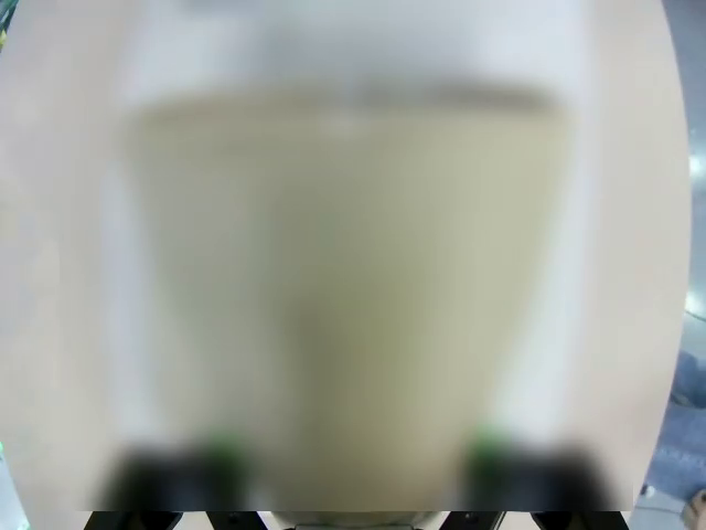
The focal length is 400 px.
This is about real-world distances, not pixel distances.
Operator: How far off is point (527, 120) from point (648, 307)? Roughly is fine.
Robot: Around 17 centimeters, point to point.
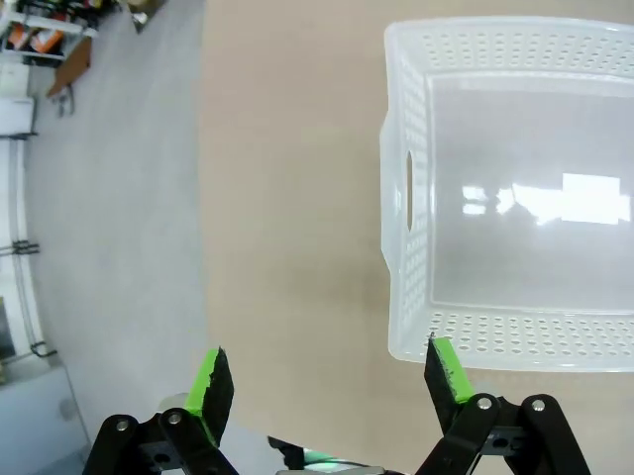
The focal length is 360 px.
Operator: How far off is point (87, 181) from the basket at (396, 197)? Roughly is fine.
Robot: Around 231 centimeters, point to point.
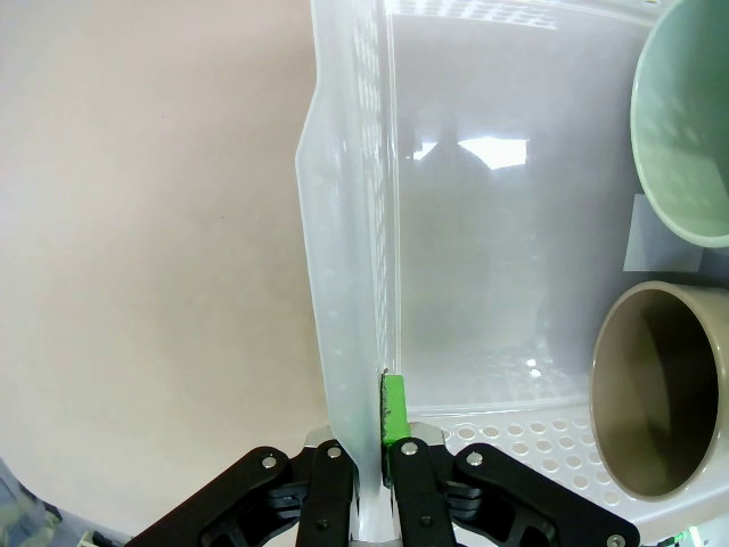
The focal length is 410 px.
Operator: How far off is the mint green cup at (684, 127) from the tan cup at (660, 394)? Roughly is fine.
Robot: Around 14 centimeters, point to point.
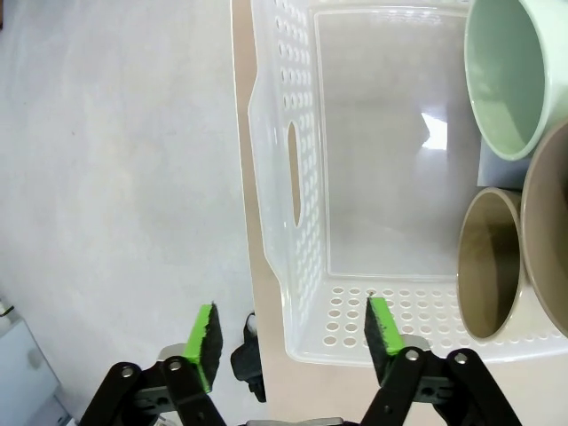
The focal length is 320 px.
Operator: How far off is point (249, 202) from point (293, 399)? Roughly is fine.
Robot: Around 22 centimeters, point to point.
